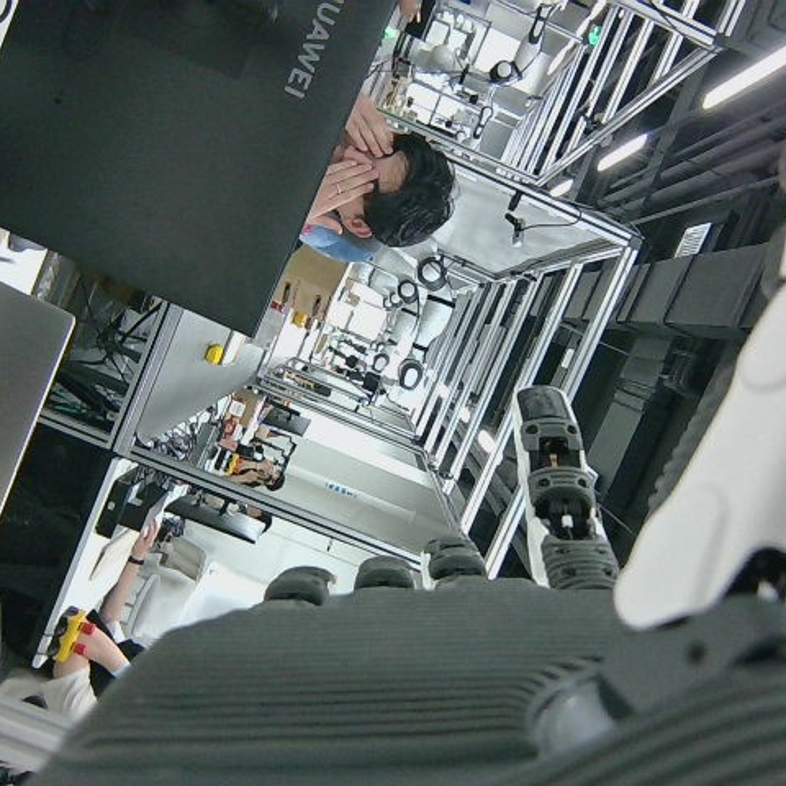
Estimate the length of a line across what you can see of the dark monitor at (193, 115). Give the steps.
Physical span ≈ 31.6 cm
Opposite edges: (5, 38), (325, 170)
Span in the image = √((325 − 5)² + (170 − 38)²) = 346 px
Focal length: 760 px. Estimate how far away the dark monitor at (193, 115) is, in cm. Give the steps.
Distance from the camera = focal length × physical span / span in the image = 760 × 31.6 / 346 = 69.4 cm
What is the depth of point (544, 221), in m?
2.291
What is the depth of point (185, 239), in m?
0.687
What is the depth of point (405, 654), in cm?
8.8
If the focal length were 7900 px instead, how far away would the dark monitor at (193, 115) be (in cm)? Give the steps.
Distance from the camera = focal length × physical span / span in the image = 7900 × 31.6 / 346 = 721.5 cm
